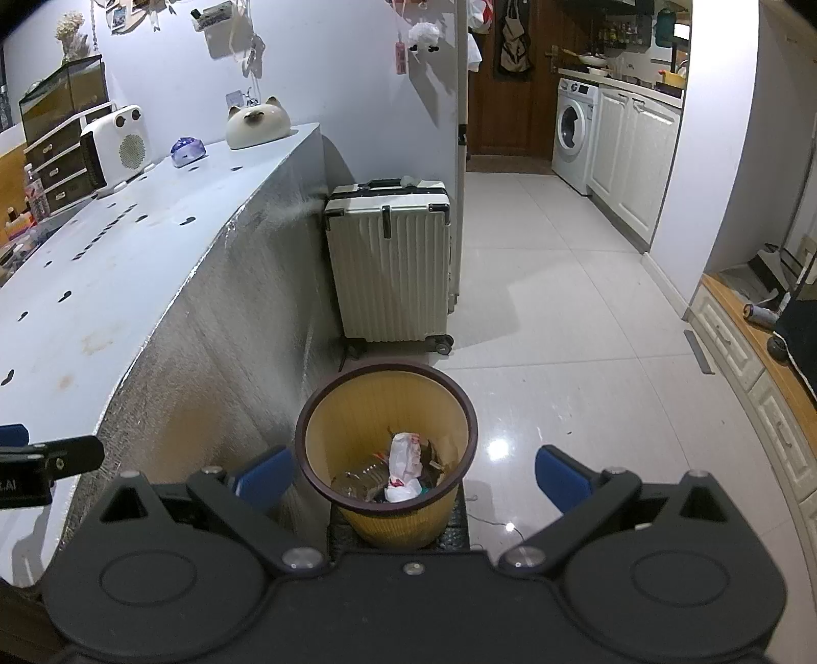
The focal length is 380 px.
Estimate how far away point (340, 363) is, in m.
1.213
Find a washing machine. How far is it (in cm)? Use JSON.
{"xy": [575, 133], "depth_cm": 215.0}
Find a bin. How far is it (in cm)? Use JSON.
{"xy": [378, 516], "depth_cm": 44.8}
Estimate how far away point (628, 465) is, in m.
0.966
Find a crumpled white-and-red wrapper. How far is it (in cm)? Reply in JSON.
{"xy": [403, 459], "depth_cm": 58.5}
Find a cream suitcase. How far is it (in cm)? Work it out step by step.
Location: (390, 265)
Opposite edges: (332, 270), (451, 270)
Size in pixels = 451 - 332 = 119 px
Physical size ≈ 34.4 cm
Distance = focal length · physical size / size in pixels = 380 · 34.4 / 119 = 109.8 cm
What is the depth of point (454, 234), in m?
1.205
